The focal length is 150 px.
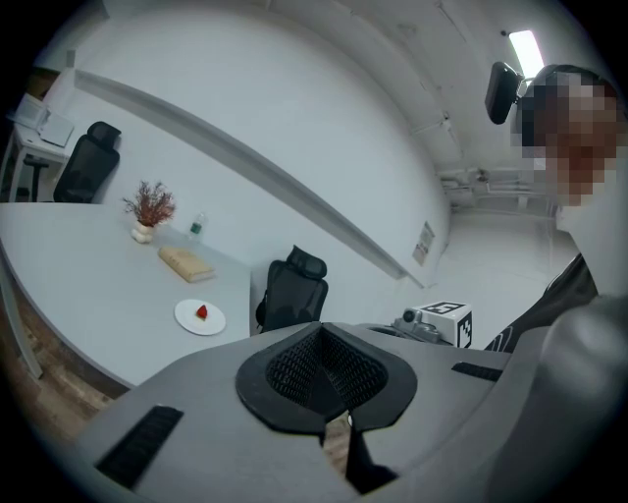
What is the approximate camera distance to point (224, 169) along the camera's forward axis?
0.85 metres

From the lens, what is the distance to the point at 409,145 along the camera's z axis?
4.420 ft

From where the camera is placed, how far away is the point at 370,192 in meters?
1.22

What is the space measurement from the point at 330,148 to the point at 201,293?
1.20 m

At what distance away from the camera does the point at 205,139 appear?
2.438ft

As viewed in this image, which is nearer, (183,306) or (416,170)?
(183,306)

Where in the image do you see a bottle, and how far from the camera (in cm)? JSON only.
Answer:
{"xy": [197, 226], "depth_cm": 81.7}

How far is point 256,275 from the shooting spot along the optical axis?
3.578 ft

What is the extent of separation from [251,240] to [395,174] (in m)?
1.50

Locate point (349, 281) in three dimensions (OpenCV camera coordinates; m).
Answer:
(0.345, 0.311, 1.489)

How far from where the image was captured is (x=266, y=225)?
1.05 metres

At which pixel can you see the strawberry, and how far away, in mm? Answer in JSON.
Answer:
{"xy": [201, 312], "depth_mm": 342}

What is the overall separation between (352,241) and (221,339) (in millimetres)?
1290

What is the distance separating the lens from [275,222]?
107.8 cm

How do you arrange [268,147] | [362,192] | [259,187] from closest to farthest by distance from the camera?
[268,147] → [259,187] → [362,192]

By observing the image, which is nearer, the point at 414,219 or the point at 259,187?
the point at 259,187

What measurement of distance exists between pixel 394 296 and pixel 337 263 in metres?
1.12

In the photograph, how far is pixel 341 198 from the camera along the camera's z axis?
3.659 ft

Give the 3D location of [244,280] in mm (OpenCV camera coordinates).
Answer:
(-403, 164, 780)
